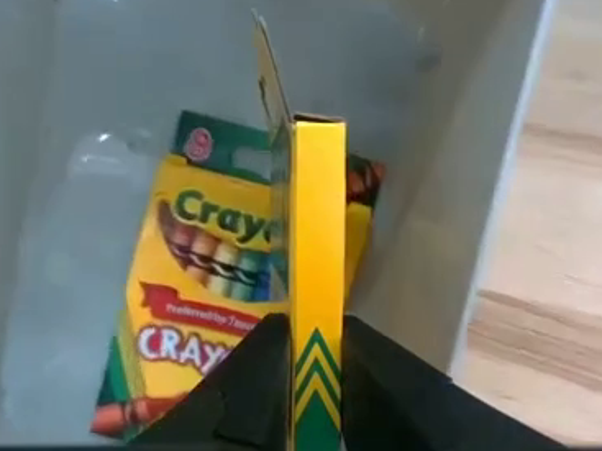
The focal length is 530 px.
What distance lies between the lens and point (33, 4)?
0.16 meters

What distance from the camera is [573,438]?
0.19 metres

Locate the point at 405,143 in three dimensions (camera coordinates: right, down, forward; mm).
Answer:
(34, -27, 177)

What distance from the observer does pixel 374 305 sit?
0.17m

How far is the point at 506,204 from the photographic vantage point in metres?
0.18

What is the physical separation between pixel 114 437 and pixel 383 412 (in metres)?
0.14

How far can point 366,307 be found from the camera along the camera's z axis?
0.576ft

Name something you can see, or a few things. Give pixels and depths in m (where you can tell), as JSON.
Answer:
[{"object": "upright crayon box", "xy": [319, 223], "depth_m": 0.090}, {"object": "clear bin", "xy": [487, 156]}]

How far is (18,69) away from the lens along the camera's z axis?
16.1 centimetres

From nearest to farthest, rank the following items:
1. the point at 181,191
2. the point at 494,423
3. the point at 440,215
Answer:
1. the point at 494,423
2. the point at 440,215
3. the point at 181,191

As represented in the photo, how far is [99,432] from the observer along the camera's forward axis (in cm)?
18.0

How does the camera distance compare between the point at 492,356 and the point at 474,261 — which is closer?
the point at 474,261

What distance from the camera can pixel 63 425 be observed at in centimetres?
18.6

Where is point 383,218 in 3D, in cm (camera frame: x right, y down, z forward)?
(2.7, -0.2, 17.8)

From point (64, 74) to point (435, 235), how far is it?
134mm

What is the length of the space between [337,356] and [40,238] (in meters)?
0.14

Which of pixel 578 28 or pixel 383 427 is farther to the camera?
pixel 578 28
